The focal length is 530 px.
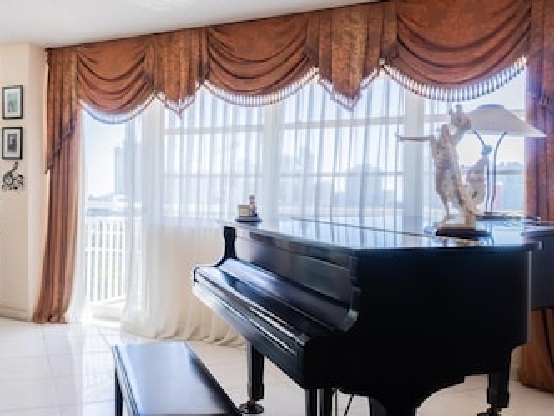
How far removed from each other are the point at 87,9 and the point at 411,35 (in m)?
2.19

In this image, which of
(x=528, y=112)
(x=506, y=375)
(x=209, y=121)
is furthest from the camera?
(x=209, y=121)

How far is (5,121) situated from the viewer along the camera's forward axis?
4378 mm

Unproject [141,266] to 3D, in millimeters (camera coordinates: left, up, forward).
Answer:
(1150, -491, 4299)

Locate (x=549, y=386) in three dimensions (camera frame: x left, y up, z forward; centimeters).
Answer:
(-156, -105, 342)

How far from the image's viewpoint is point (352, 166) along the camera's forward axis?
3.80 metres

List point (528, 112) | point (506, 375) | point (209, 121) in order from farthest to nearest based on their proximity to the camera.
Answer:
point (209, 121)
point (528, 112)
point (506, 375)

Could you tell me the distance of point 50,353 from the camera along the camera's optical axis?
3.56m

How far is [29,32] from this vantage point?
158 inches

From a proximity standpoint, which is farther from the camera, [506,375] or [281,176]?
[281,176]

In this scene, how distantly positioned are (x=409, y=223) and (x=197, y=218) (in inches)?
72.5

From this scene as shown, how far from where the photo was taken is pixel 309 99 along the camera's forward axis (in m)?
3.89

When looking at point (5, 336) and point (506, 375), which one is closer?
point (506, 375)

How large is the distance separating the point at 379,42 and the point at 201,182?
5.31 ft

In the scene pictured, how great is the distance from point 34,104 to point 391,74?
9.71ft

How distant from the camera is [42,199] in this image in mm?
4478

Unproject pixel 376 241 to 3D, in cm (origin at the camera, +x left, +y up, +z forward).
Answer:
(-32, -11, 186)

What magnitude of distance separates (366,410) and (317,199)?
1.46 meters

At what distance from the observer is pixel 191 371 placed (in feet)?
6.46

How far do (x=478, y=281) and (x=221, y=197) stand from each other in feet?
8.60

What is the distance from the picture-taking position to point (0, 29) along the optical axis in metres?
3.91

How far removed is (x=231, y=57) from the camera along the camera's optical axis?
396 cm
